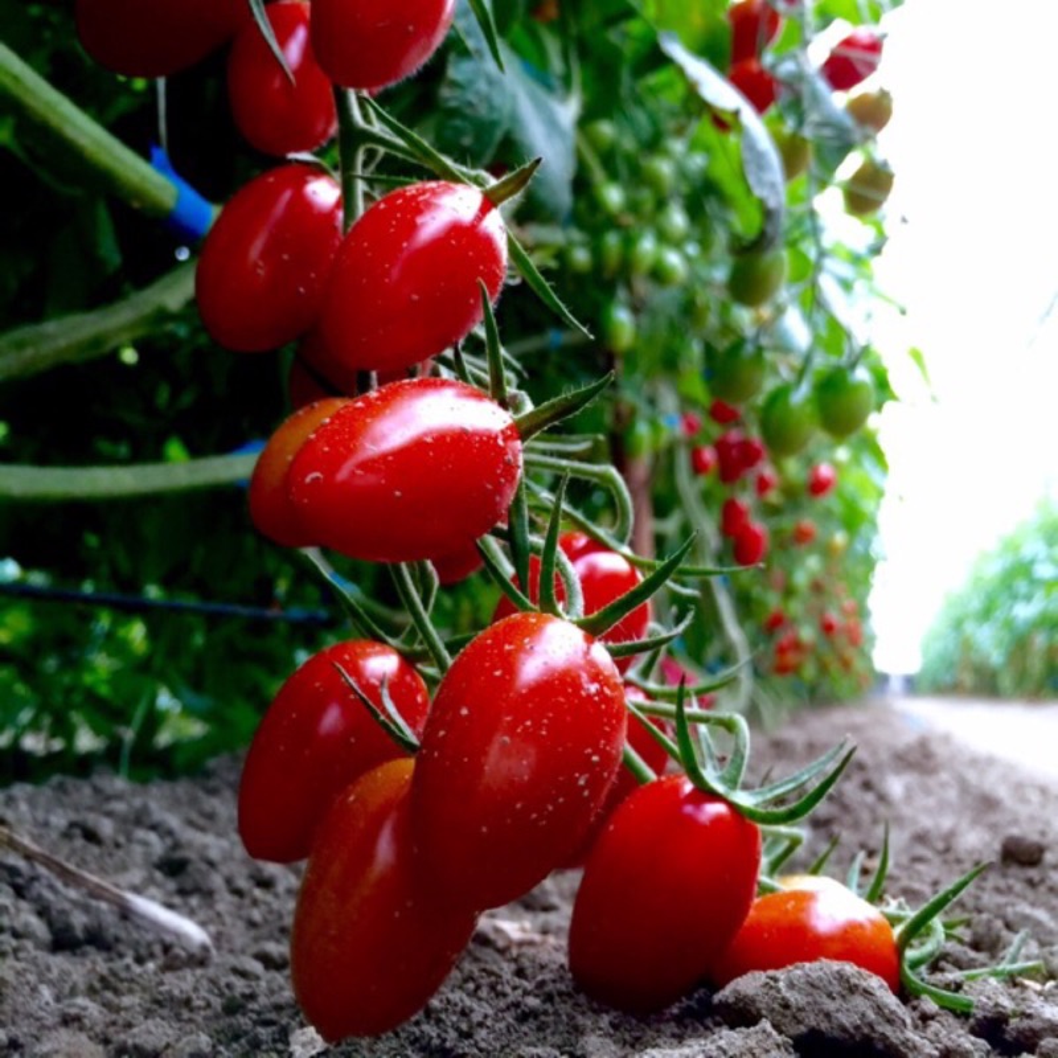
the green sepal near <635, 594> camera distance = 11.8in
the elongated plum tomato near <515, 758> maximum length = 1.9in
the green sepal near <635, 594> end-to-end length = 0.9in
